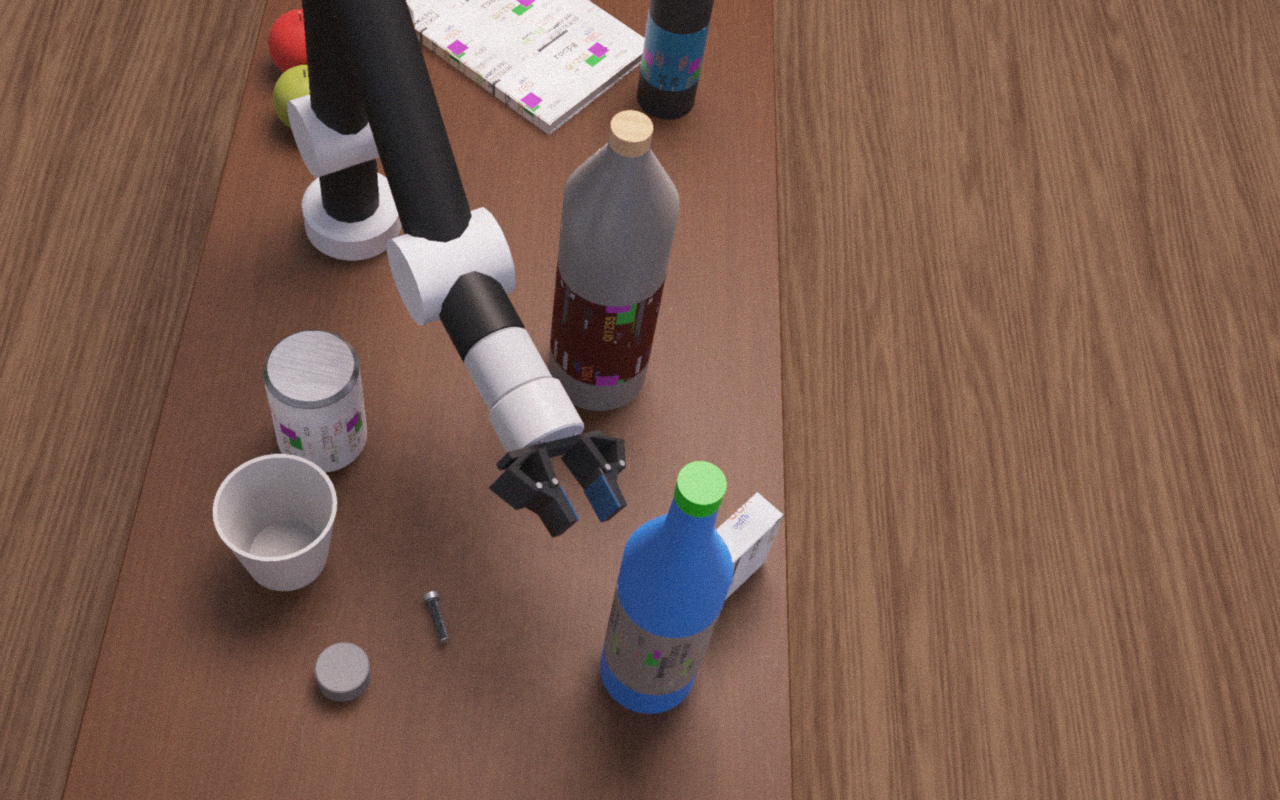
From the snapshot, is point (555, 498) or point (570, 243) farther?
point (570, 243)

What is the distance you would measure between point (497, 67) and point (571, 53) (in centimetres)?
7.9

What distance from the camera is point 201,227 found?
2.33 metres

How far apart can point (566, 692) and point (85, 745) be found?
0.35 meters

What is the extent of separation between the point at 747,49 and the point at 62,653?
123.8 cm

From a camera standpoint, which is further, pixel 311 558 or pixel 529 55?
pixel 529 55

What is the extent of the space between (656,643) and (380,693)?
24.0 cm

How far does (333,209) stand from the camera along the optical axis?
1253 millimetres

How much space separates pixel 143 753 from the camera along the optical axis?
3.368 ft

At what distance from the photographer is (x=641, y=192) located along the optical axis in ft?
3.33

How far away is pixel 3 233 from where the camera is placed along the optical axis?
2285 millimetres

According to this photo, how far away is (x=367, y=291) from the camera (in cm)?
126.8

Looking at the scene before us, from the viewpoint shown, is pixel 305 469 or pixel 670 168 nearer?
pixel 305 469

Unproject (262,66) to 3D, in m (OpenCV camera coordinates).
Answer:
(-0.378, -0.334, 1.402)

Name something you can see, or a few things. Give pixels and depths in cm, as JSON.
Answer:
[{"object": "cylinder", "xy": [342, 671], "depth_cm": 105.4}, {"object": "bottle", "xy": [668, 597], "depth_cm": 91.8}]

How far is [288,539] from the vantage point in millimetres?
1125

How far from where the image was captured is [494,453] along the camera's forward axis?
46.94 inches

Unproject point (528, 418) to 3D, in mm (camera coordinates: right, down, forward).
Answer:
(-77, 13, 969)
